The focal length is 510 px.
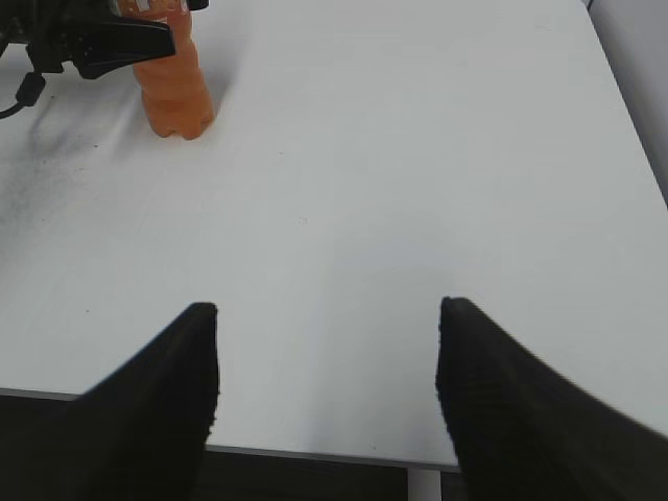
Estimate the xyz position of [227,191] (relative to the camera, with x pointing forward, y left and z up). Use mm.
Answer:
(457, 98, 36)

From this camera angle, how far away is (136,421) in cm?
7.3

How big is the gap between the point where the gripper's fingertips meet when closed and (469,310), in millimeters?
33

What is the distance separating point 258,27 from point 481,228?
36.7cm

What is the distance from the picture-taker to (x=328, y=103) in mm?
533

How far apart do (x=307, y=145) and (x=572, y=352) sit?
28.9cm

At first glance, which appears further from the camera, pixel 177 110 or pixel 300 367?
pixel 177 110

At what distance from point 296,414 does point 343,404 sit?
3.2cm

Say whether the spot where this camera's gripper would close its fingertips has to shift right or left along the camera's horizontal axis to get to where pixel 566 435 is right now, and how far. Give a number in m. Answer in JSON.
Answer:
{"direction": "right", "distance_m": 0.032}

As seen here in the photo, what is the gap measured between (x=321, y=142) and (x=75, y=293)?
251 millimetres

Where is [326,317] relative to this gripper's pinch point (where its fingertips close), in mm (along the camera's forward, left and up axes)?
(263, 7, -40)

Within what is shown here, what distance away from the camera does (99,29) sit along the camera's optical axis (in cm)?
38.4

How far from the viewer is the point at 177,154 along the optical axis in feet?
1.59

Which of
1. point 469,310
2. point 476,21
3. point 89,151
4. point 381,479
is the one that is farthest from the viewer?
point 476,21

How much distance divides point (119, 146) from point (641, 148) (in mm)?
504

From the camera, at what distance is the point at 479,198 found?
45.9cm

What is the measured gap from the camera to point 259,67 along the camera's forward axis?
56.6 cm

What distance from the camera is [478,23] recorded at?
62.9 cm

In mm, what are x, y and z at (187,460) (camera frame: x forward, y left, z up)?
(96, 28, -43)

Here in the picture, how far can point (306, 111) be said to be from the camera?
525 millimetres

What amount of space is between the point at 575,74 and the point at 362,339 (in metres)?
0.40

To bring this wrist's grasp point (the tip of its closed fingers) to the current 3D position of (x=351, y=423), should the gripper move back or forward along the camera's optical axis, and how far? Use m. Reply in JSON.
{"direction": "forward", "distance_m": 0.218}

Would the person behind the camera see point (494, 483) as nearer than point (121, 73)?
Yes

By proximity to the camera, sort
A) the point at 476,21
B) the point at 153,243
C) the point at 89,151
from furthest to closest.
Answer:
the point at 476,21
the point at 89,151
the point at 153,243

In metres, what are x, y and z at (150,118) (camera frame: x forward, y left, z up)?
(0.477, 0.172, 0.105)

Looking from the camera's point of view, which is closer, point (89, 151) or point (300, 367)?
point (300, 367)

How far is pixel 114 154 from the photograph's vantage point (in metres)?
0.48
